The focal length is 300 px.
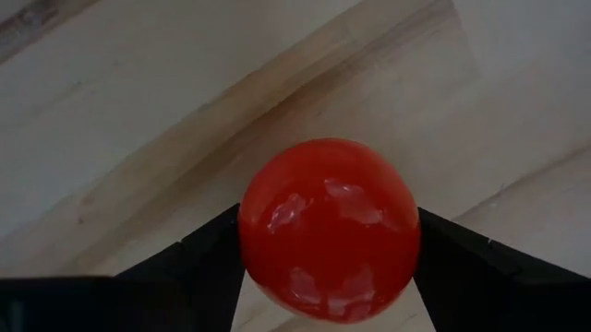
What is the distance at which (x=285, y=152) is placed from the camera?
8.2cm

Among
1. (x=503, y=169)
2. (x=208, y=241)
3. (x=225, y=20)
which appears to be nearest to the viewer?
(x=208, y=241)

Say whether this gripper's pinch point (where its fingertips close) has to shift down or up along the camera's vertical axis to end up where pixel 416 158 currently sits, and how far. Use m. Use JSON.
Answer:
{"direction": "up", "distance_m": 0.023}

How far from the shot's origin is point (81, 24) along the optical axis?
0.092m

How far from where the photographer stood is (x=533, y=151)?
0.118 m

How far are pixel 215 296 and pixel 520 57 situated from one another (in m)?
0.128

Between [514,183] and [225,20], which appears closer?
[225,20]

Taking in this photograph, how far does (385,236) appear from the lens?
7.3 centimetres

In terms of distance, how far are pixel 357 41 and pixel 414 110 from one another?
32mm

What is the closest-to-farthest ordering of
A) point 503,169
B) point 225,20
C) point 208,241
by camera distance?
1. point 208,241
2. point 225,20
3. point 503,169

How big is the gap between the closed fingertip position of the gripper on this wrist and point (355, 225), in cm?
3.8

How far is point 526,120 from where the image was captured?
0.373 ft

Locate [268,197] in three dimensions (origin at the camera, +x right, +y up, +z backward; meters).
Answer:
(-0.007, -0.007, -0.075)

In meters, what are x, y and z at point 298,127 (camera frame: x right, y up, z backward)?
(0.000, 0.015, -0.107)

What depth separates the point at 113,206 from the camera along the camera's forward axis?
10.9 cm

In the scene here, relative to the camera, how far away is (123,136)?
0.103 metres

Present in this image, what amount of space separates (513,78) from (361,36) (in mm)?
60

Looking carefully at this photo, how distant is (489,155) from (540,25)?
0.048m

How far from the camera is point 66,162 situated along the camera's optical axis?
10.3cm

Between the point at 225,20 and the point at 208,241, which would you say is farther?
the point at 225,20

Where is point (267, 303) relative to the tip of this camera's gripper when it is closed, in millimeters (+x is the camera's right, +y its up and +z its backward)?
(-23, -38, -17)

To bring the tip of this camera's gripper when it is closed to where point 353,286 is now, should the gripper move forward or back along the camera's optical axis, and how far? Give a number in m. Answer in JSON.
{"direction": "back", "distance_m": 0.037}

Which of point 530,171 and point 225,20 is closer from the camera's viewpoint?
point 225,20

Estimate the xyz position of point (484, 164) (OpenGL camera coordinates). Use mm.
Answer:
(74, 2, -117)

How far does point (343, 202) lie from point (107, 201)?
0.289 ft

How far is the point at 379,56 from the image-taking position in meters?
0.103

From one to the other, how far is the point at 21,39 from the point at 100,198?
0.181 ft
